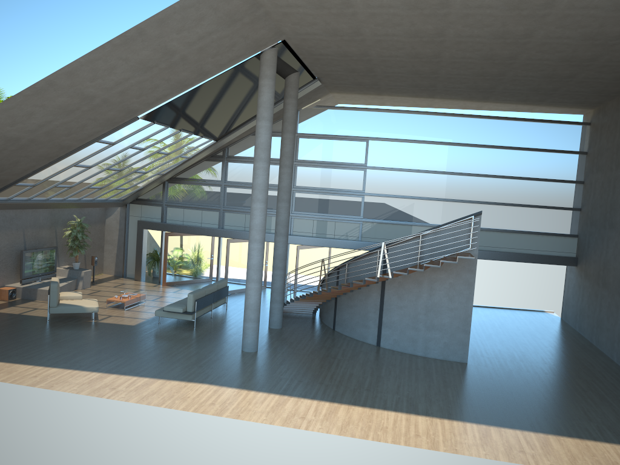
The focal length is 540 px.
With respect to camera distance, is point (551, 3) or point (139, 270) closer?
point (551, 3)

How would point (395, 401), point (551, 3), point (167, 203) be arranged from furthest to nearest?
1. point (167, 203)
2. point (395, 401)
3. point (551, 3)

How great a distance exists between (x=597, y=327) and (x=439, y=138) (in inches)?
293

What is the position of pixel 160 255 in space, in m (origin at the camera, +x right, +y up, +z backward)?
(-5.57, -0.85, -20.02)

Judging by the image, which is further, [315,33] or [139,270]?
[139,270]

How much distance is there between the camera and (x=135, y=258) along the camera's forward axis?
20193 mm

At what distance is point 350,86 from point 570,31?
7546 mm

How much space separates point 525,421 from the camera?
9.54 metres

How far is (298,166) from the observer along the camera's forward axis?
1839 centimetres

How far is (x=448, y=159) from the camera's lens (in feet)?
58.6

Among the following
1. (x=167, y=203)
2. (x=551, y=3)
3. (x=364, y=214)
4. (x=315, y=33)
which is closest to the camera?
(x=551, y=3)

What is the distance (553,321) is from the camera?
60.3 ft

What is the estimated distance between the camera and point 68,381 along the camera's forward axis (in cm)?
989

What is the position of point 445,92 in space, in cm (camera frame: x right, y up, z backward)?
(417, 428, -1648)

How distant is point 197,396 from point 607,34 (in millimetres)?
10100

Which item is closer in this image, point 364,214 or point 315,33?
point 315,33

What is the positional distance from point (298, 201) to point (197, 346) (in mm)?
7326

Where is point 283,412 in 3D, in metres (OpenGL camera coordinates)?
(-0.46, -3.08, -9.20)

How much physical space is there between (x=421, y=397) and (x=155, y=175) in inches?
481

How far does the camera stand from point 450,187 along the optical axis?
706 inches

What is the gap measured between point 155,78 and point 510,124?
11.9 meters

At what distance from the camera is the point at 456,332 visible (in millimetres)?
12789

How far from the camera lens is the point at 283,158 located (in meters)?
14.4
